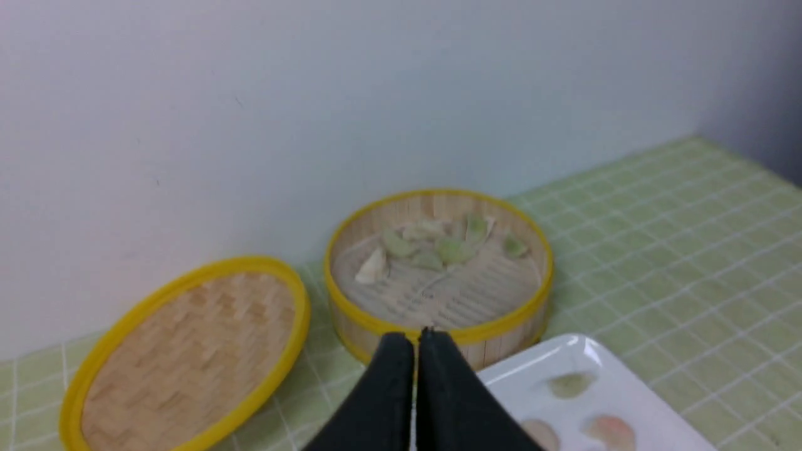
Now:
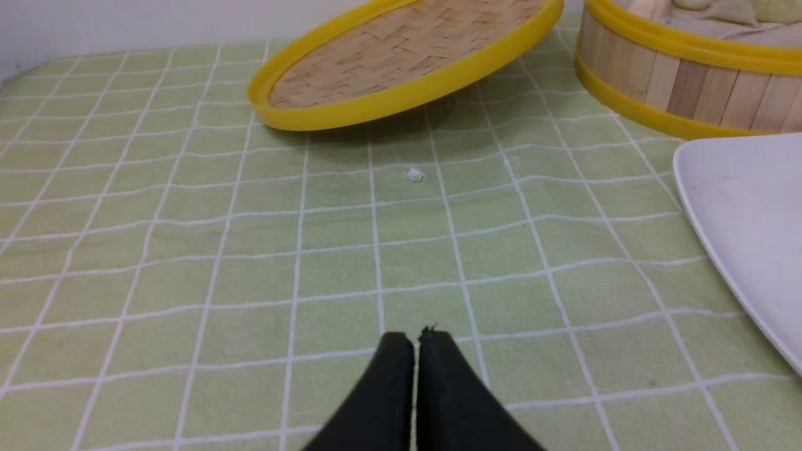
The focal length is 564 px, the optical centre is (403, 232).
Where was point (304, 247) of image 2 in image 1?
out of view
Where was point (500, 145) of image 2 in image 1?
[287, 428]
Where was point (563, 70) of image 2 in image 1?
[324, 328]
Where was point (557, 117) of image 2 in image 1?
[326, 382]
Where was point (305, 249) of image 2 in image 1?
out of view
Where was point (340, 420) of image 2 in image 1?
on the gripper
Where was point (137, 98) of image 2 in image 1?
out of view
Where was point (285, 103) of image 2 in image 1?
[97, 434]
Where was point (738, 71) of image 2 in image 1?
hidden
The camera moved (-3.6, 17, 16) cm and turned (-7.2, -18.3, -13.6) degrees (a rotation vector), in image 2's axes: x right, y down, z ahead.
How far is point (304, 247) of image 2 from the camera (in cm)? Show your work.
Match in image 1: out of view, so can't triangulate
Estimated depth ≈ 34.7 cm
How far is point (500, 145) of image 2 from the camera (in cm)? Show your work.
Match in image 1: (287, 428)
Lens distortion: small
Without the rotation = (287, 428) rotated by (7.2, 18.3, 13.6) degrees = (436, 338)
Disparity in y = 338 - 145 = 193 px
Pixels from centre = 338 - 232 = 106 px
Depth = (focal length × move down - pixels from centre × move ahead) / disparity = (564 × 17 - 106 × 16) / 193 = (9588 - 1696) / 193 = 7892 / 193 = 40.9 cm
